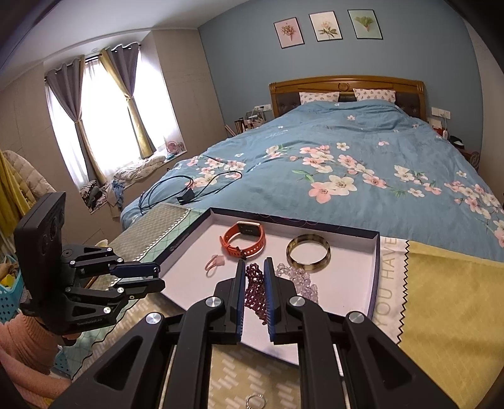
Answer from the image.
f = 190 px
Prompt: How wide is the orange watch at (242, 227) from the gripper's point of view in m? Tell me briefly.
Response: 0.06 meters, roughly.

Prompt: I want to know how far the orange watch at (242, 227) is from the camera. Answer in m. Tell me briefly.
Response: That's 0.31 meters.

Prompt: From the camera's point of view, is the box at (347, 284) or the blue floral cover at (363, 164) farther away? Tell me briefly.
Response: That's the blue floral cover.

